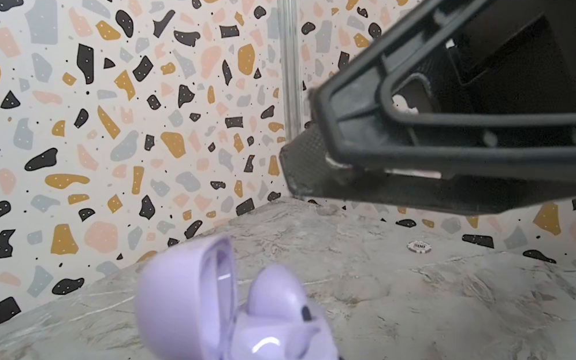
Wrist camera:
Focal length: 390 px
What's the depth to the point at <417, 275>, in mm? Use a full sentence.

The z-distance from the camera to the point at <417, 275> is 622 mm.

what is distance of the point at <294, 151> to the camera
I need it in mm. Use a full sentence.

The distance from the camera to the point at <294, 151> is 131 mm.

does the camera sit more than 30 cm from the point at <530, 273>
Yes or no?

yes

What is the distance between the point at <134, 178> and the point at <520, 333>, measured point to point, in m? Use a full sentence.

The actual distance between the point at <134, 178> and the point at <520, 333> is close to 0.637 m.

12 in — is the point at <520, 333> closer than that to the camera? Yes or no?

no

